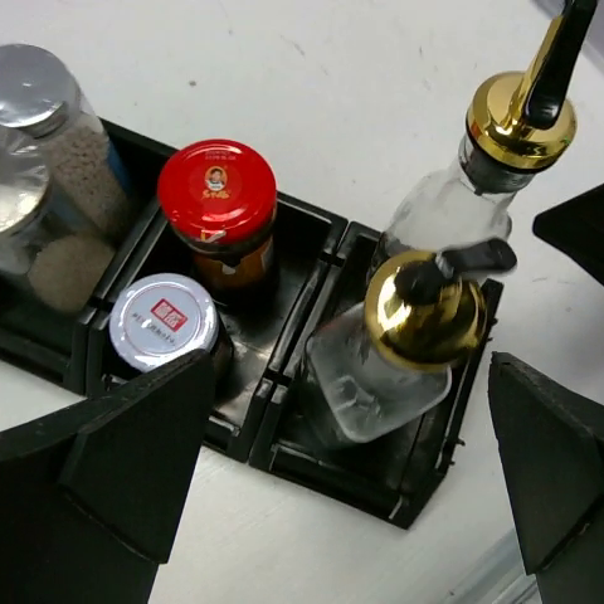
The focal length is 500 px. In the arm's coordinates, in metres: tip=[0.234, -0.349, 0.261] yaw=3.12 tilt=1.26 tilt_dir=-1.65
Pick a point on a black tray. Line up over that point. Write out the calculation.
Black tray: at (389, 477)
Going straight down, the gripper lands at: (329, 398)
Offset right in the picture ~ 0.066 m
Offset up in the picture ~ -0.023 m
Picture right, in the arm's axes = (cos(yaw), sin(yaw)) = (cos(3.12), sin(3.12)) = (-1.000, 0.022)
Picture up, in the arm's axes = (-sin(yaw), cos(yaw)) = (-0.022, -1.000)
Move = offset right * picture right + offset up * picture up = 0.066 * (-1.000, 0.022) + (-0.023) * (-0.022, -1.000) = (-0.065, 0.024) m
New position = tip + move = (0.234, -0.349) + (-0.065, 0.024) = (0.169, -0.325) m
Distance to move = sqrt((-0.065)**2 + 0.024**2) = 0.069 m
Lined up before moving (within 0.02 m)? 0.069 >= 0.02, so no
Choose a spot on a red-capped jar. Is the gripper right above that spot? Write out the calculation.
Red-capped jar: at (215, 183)
Going straight down, the gripper lands at: (329, 398)
Offset right in the picture ~ -0.065 m
Offset up in the picture ~ 0.130 m
Picture right, in the arm's axes = (cos(yaw), sin(yaw)) = (cos(3.12), sin(3.12)) = (-1.000, 0.022)
Picture up, in the arm's axes = (-sin(yaw), cos(yaw)) = (-0.022, -1.000)
Move = offset right * picture right + offset up * picture up = -0.065 * (-1.000, 0.022) + 0.130 * (-0.022, -1.000) = (0.062, -0.131) m
New position = tip + move = (0.234, -0.349) + (0.062, -0.131) = (0.296, -0.480) m
Distance to move = sqrt(0.062**2 + (-0.131)**2) = 0.145 m
Lined up (within 0.02 m)? 0.145 >= 0.02, so no
